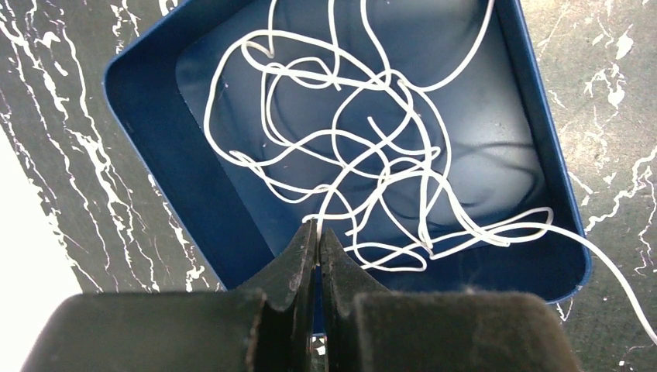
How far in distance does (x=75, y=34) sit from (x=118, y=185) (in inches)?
4.53

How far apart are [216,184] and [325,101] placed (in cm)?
9.2

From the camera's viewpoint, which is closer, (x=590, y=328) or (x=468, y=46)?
(x=468, y=46)

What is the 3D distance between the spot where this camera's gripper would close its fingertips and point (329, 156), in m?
0.070

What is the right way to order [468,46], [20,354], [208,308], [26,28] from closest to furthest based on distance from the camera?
[208,308] < [468,46] < [26,28] < [20,354]

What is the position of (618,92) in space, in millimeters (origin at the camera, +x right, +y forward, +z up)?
(139, 155, 45)

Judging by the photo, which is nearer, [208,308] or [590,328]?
[208,308]

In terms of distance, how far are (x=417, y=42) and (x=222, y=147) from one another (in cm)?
13.9

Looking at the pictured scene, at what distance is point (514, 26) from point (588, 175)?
0.333 ft

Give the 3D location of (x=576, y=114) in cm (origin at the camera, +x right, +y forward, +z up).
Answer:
(12.6, 16.4, 3.7)

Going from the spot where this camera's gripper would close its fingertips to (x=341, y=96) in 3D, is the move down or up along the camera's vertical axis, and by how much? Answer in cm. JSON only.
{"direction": "up", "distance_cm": 7.0}

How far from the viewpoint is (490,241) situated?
0.608 ft

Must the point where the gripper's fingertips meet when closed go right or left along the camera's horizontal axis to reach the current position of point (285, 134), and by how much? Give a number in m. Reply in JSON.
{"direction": "left", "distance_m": 0.021}

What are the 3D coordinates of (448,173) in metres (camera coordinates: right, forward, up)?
(0.072, 0.191, 0.009)

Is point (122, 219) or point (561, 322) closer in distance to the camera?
point (561, 322)

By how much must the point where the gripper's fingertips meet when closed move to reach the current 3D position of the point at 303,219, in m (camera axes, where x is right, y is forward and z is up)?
(-0.011, 0.084, -0.003)

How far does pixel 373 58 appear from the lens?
7.00 inches

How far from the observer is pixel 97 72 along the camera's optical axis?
0.237 metres

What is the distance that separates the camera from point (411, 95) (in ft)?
0.590

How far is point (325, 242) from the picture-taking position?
11.9 centimetres

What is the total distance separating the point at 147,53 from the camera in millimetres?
173

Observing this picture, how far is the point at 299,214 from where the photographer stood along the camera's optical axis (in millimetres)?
233

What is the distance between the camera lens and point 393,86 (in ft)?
0.591

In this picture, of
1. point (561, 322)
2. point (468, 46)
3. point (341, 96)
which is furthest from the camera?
point (561, 322)

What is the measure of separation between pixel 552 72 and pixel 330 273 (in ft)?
0.497

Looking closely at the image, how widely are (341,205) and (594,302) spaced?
0.164 meters

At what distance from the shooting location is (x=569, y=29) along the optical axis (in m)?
0.151
